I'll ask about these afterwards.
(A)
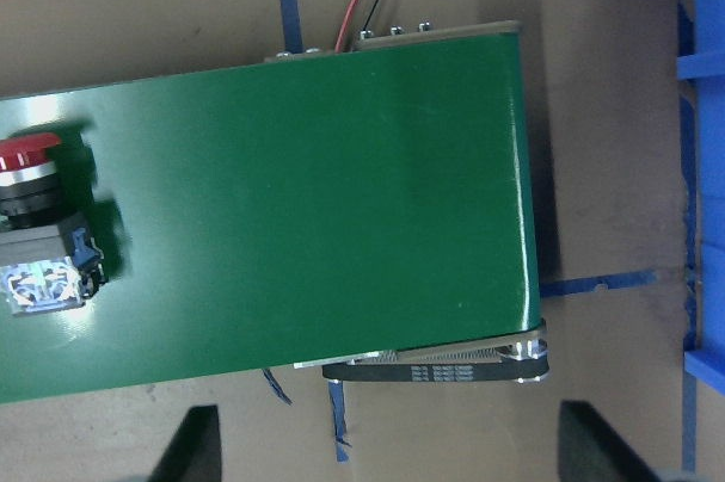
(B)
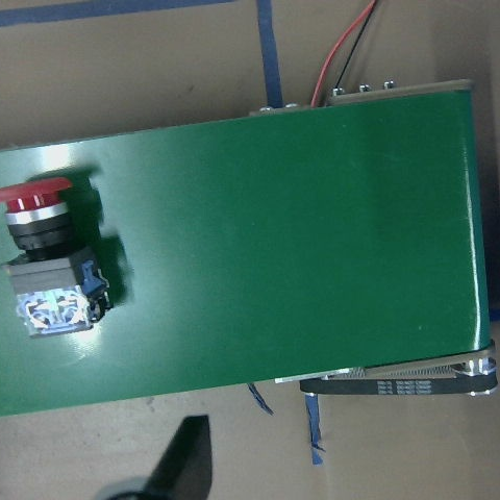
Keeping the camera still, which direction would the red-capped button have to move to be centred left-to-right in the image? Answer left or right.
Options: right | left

right

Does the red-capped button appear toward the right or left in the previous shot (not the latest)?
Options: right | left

left

